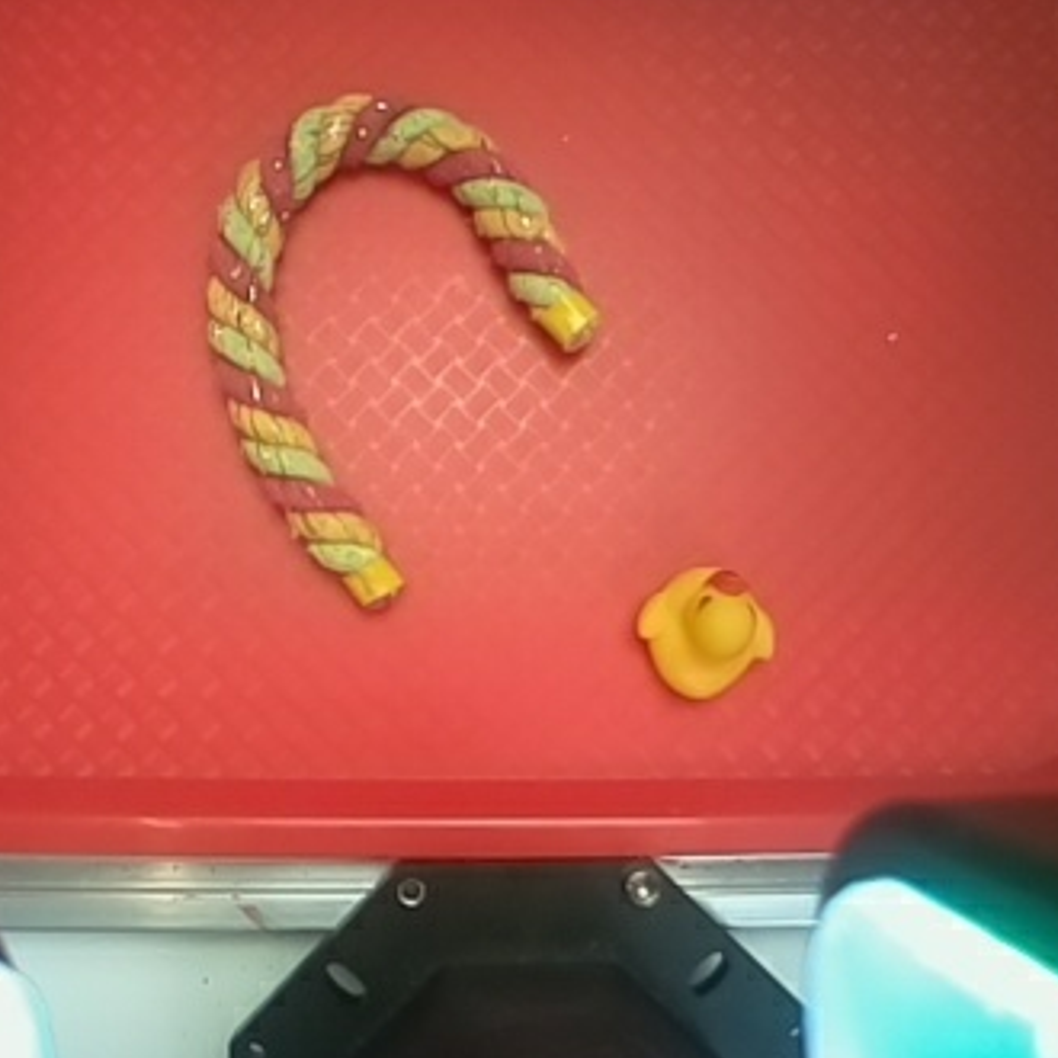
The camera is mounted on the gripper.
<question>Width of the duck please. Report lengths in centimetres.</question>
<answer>Around 3.3 centimeters</answer>
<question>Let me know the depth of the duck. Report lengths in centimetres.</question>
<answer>Around 27.1 centimeters</answer>
